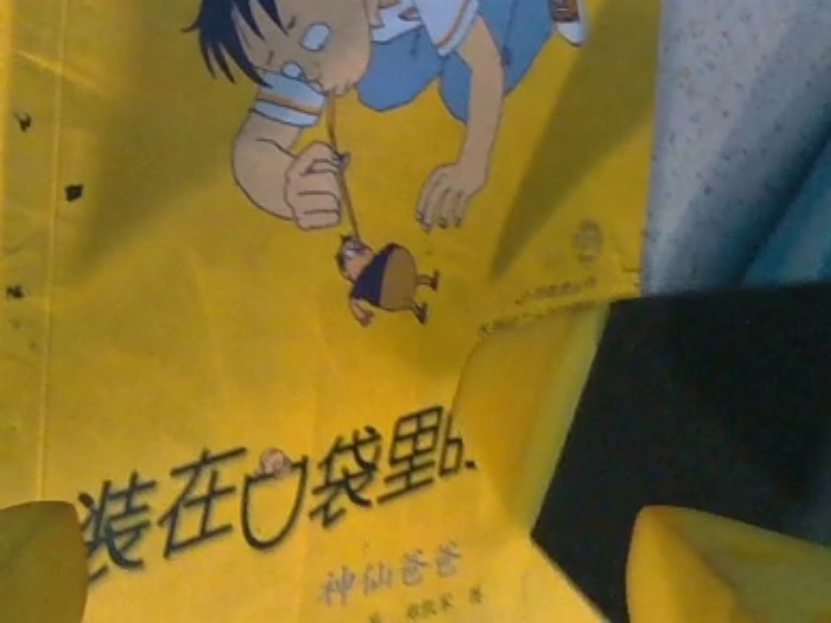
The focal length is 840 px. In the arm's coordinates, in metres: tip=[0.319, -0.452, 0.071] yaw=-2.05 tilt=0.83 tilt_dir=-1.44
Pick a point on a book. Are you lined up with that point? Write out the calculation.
Book: at (303, 249)
Spot straight below the gripper: (166, 466)
Offset right in the image ≈ 0.025 m
Offset up in the image ≈ 0.031 m
Image right, in the arm's axes = (cos(yaw), sin(yaw)) = (cos(-2.05), sin(-2.05)) = (-0.461, -0.887)
Image up, in the arm's axes = (-sin(yaw), cos(yaw)) = (0.887, -0.461)
Move = offset right × image right + offset up × image up = 0.025 × (-0.461, -0.887) + 0.031 × (0.887, -0.461) = (0.016, -0.036) m
Goal = tip + move = (0.319, -0.452) + (0.016, -0.036) = (0.335, -0.488) m
Distance to move = √(0.016² + (-0.036)²) = 0.039 m
Lined up (within 0.02 m)? 0.039 ≥ 0.02, so no
